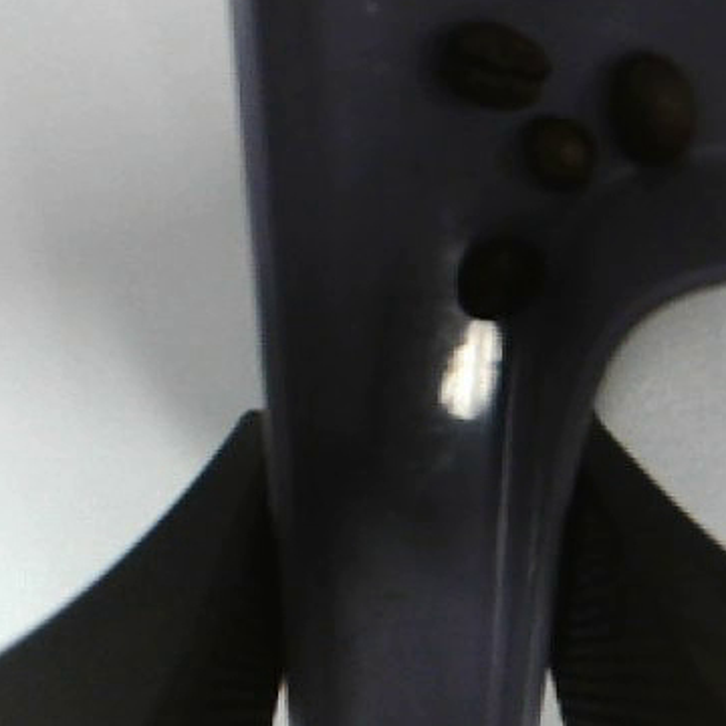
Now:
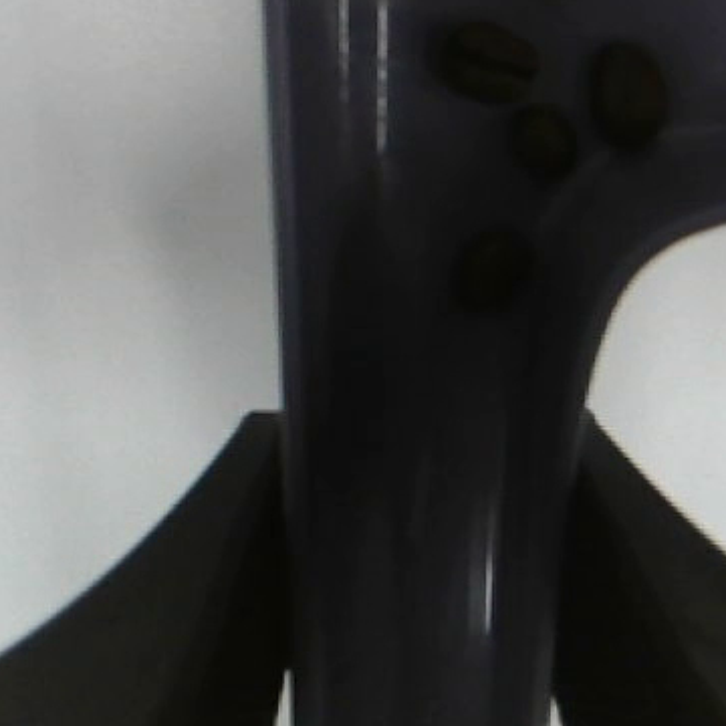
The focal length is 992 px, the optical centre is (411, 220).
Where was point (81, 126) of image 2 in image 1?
[10, 211]
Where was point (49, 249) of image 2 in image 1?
[38, 357]
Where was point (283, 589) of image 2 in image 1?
on the gripper
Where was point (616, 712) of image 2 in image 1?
on the gripper
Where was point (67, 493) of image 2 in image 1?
hidden
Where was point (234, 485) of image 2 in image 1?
on the gripper
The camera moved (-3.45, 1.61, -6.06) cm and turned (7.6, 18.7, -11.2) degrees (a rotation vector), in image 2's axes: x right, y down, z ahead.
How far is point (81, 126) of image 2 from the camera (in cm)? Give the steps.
Same point in image 1: (10, 211)
Lens distortion: small
Corrected for the turn = (10, 211) rotated by (-7.6, -18.7, 11.2) degrees = (-444, 224)
Shift in x = -444 - 81 = -525 px
Pixels from centre = -444 - 411 = -855 px
Depth = (focal length · move right - pixels from centre · move ahead) / shift = (992 · (-3.45) - (-855) · (-6.06)) / (-525) = (-3422.4 - 5181.3) / (-525) = -8603.7 / (-525) = 16.4 cm
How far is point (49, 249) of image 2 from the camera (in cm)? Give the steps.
Same point in image 1: (38, 357)
Lens distortion: small
Corrected for the turn = (38, 357) rotated by (-7.6, -18.7, 11.2) degrees = (-458, 408)
Shift in x = -458 - 49 = -507 px
Pixels from centre = -458 - 411 = -869 px
Depth = (focal length · move right - pixels from centre · move ahead) / shift = (992 · (-3.45) - (-869) · (-6.06)) / (-507) = (-3422.4 - 5266.14) / (-507) = -8688.54 / (-507) = 17.1 cm
